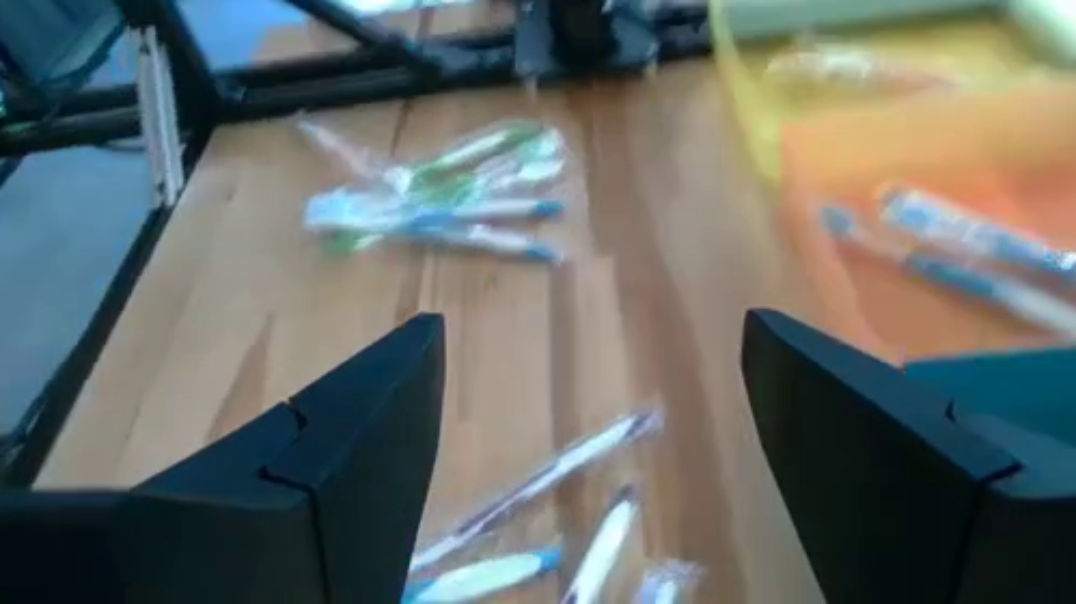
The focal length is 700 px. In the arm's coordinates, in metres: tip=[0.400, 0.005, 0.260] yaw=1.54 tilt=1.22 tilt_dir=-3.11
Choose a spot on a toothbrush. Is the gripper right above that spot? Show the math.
Toothbrush: pixel (1036, 305)
Where the gripper would land: below the image
Gap right in the image ≈ 0.224 m
Gap up in the image ≈ 0.187 m
Image right, in the arm's axes = (cos(yaw), sin(yaw)) = (cos(1.54), sin(1.54)) = (0.031, 1.000)
Image up, in the arm's axes = (-sin(yaw), cos(yaw)) = (-1.000, 0.031)
Move = gap right × image right + gap up × image up = 0.224 × (0.031, 1.000) + 0.187 × (-1.000, 0.031) = (-0.180, 0.230) m
Target = tip + move = (0.400, 0.005) + (-0.180, 0.230) = (0.220, 0.235) m
Distance to move = √((-0.180)² + 0.230²) = 0.292 m
Lined up (within 0.02 m)? 0.292 ≥ 0.02, so no
